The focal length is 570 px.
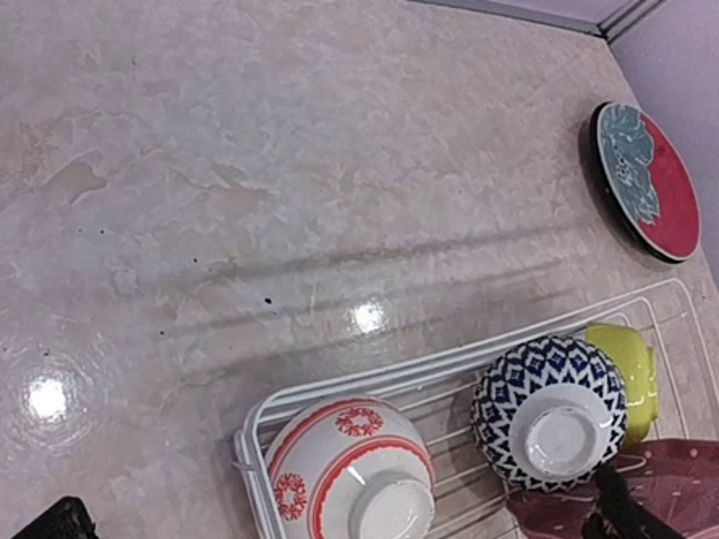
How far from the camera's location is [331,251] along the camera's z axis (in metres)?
0.43

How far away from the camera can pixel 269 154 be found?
43.0cm

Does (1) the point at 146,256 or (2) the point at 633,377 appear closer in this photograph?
(1) the point at 146,256

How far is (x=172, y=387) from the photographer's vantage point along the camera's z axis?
0.34m

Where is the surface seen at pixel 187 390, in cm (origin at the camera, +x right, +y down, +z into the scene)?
(-10.7, 7.7, 34.1)

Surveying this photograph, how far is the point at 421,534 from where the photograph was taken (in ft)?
0.95

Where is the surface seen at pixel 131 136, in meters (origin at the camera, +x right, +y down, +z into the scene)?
(-0.162, -0.094, 0.378)

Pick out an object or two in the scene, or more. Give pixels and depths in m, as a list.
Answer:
- red-and-teal plate (648, 178): 0.672 m
- red-patterned bowl (350, 481): 0.282 m

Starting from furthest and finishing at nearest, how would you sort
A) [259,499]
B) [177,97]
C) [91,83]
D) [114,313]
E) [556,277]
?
[556,277]
[177,97]
[91,83]
[114,313]
[259,499]

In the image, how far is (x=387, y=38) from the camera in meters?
0.55

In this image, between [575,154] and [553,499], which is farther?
[575,154]

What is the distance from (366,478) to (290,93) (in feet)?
1.03

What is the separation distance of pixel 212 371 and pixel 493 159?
13.75 inches

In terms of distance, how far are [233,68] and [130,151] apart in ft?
0.40

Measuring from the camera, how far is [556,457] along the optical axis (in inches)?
13.25

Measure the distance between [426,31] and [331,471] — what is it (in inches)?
18.66

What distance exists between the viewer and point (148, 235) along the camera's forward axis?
14.29 inches

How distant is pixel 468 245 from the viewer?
49.7 centimetres
